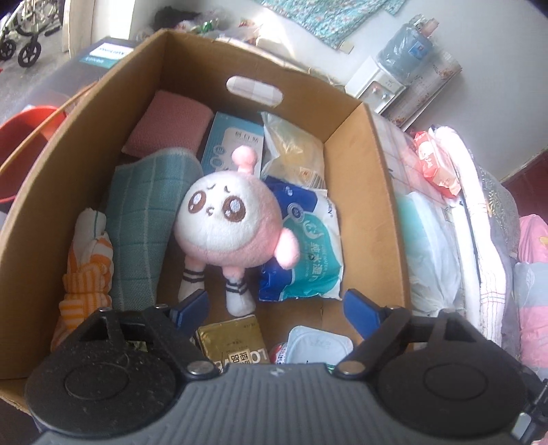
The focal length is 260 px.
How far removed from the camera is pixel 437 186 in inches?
21.05

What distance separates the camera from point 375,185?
0.814 ft

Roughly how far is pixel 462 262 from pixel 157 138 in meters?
0.63

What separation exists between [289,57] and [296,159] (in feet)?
5.62

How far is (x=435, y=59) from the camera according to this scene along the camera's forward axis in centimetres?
120.1

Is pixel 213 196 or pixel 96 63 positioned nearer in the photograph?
pixel 213 196

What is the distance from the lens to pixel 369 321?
0.354 ft

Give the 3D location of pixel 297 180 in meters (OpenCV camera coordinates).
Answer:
(0.024, -0.062, 0.298)

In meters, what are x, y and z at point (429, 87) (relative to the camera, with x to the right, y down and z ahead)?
(1.098, -1.045, 1.376)

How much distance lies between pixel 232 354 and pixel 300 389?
160mm

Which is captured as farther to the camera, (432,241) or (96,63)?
(96,63)

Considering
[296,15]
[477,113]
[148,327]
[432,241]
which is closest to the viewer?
[148,327]

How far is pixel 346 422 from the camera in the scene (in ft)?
0.13

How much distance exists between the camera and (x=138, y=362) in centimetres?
5.6

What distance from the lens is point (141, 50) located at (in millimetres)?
180

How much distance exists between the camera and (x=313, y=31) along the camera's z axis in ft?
4.33

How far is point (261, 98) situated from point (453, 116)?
7.178ft

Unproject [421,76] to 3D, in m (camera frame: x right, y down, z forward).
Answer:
(1.034, -1.119, 1.359)

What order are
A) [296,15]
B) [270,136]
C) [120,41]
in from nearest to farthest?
[270,136] < [120,41] < [296,15]

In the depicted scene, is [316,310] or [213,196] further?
[316,310]

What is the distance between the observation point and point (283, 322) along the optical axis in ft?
0.83

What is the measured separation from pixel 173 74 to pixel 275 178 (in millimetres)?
201

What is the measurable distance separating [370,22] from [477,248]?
161.8 centimetres
